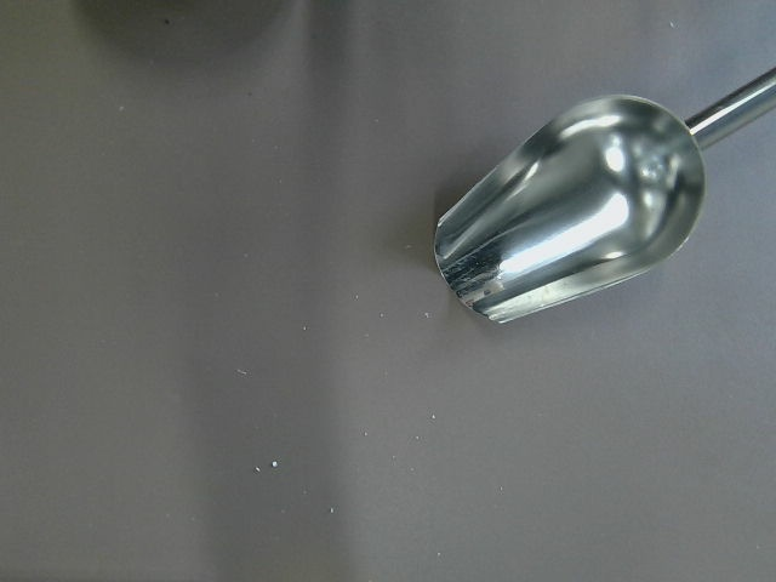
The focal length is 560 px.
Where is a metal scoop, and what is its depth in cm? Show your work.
Pixel: (571, 206)
Opposite edges: (571, 110), (662, 260)
Size in the image = sqrt((662 - 571)**2 + (260 - 110)**2) = 175 px
Real size ~ 9.6 cm
Distance from the camera = focal length * real size / size in the image = 560 * 9.6 / 175 = 30.7 cm
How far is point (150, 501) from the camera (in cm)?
34.8
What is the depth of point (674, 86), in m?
0.333
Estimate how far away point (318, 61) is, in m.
0.334
